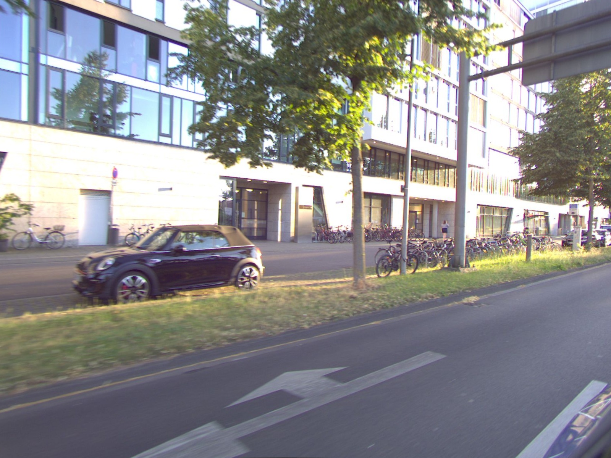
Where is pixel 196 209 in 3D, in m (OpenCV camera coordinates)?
(-5.72, -0.99, 19.61)

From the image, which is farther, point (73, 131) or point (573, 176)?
point (573, 176)

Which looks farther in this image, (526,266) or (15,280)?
(526,266)

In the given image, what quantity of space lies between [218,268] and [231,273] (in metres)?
0.32

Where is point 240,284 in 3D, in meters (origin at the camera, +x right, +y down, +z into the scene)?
(-1.42, 1.16, 8.15)

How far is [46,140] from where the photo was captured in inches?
589

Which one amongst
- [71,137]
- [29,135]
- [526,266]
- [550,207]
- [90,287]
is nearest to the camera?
[90,287]

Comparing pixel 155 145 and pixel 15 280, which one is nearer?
pixel 15 280

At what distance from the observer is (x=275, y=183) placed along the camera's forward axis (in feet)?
82.9

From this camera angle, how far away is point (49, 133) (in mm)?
15046

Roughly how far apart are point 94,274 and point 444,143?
30.9 metres

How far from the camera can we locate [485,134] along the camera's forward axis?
37450 mm

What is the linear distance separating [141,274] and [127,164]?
12.3 metres

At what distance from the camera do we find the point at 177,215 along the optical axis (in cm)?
1890

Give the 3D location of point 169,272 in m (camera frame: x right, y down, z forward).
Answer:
(-2.62, 0.80, 7.16)

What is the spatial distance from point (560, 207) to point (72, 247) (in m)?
66.5

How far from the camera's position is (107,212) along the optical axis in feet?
55.5

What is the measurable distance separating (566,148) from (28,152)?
26.2 meters

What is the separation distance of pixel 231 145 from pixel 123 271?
143 inches

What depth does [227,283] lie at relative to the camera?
25.9 ft

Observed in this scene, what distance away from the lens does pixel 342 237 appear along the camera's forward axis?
2641cm

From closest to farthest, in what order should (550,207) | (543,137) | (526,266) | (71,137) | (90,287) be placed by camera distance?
(90,287)
(526,266)
(71,137)
(543,137)
(550,207)

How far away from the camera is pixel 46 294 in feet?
24.3
